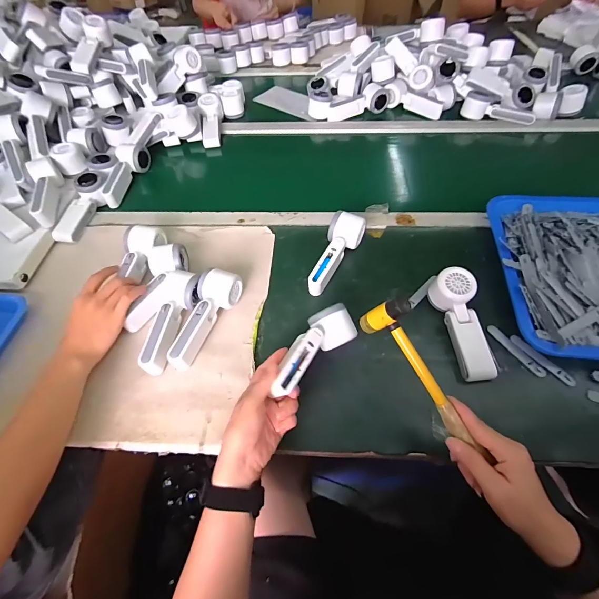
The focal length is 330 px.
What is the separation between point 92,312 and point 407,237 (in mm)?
541

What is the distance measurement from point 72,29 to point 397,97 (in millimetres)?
853

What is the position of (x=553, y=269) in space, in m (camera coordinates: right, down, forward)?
(0.392, -0.047, 0.509)

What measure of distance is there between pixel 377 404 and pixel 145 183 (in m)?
0.725

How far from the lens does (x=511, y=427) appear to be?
42.9 cm

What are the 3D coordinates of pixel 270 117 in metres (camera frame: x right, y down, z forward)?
(-0.082, -0.519, 0.942)

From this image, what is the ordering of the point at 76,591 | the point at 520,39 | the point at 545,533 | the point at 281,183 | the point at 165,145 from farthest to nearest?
the point at 520,39 > the point at 281,183 > the point at 165,145 > the point at 76,591 > the point at 545,533

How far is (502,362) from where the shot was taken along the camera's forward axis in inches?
18.93

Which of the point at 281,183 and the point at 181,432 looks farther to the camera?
the point at 281,183

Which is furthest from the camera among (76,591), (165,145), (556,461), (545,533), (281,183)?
(281,183)

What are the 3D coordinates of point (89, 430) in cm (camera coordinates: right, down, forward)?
(-28.6, 17.8, 45.0)

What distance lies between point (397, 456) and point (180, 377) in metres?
0.316

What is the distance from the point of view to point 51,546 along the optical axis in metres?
0.539

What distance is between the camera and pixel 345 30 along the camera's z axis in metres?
1.168

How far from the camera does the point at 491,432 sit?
0.341m

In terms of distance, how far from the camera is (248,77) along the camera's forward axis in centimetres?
110.3

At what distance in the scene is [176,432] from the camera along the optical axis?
0.443 metres

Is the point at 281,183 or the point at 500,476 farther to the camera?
the point at 281,183

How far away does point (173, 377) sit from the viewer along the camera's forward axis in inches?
18.97

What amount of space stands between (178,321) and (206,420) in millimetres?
163

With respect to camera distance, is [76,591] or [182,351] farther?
[76,591]

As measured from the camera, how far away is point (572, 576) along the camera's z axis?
0.969ft

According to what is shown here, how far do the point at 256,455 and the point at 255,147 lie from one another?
82.0 cm
